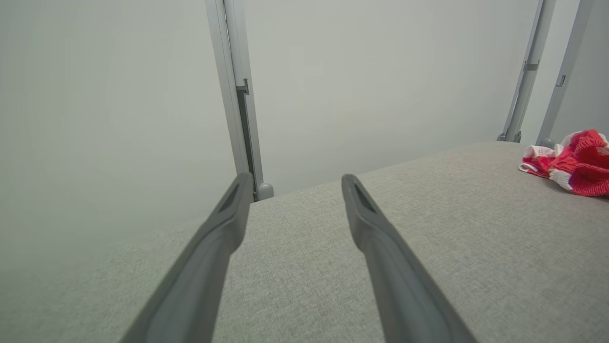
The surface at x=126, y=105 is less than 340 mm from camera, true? No.
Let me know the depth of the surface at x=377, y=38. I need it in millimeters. About 575 mm from the camera.
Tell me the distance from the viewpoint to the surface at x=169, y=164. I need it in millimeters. It's about 496 mm away.
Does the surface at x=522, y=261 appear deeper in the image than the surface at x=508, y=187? No.
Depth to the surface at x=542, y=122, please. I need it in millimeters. The surface at x=542, y=122 sits about 849 mm away.
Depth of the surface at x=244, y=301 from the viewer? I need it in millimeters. About 178 mm.
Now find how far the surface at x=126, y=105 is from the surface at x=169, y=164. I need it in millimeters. Roughly 139 mm.
